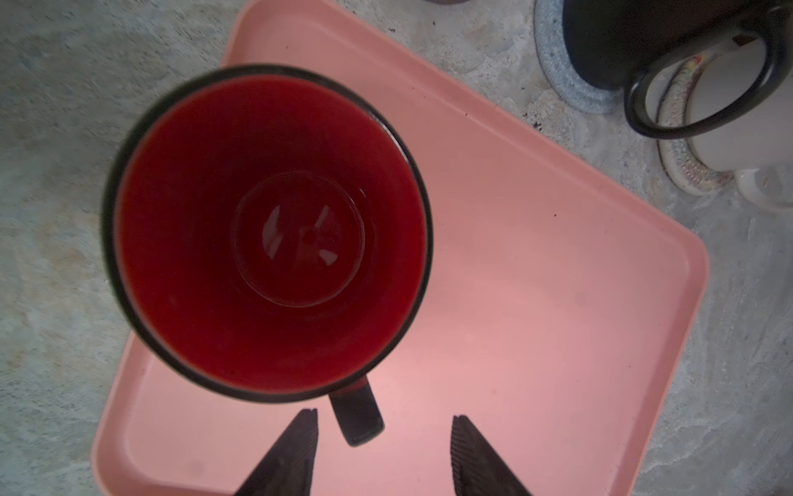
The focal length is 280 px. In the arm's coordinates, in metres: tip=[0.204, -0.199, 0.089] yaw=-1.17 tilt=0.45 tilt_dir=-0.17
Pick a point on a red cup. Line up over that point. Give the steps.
Red cup: pixel (265, 232)
Spot straight below the gripper: (376, 414)
Error right in the image ≈ -0.044 m
Error up in the image ≈ 0.061 m
Image right, in the arm's axes = (cos(yaw), sin(yaw)) = (cos(-1.17), sin(-1.17)) = (0.390, -0.921)
Image up, in the arm's axes = (-sin(yaw), cos(yaw)) = (0.921, 0.390)
Move = error right × image right + error up × image up = -0.044 × (0.390, -0.921) + 0.061 × (0.921, 0.390) = (0.039, 0.064) m
New position = tip + move = (0.204, -0.199) + (0.039, 0.064) = (0.243, -0.135) m
Distance to move = √(0.039² + 0.064²) = 0.075 m
Lined up already (within 0.02 m)? 0.075 ≥ 0.02, so no
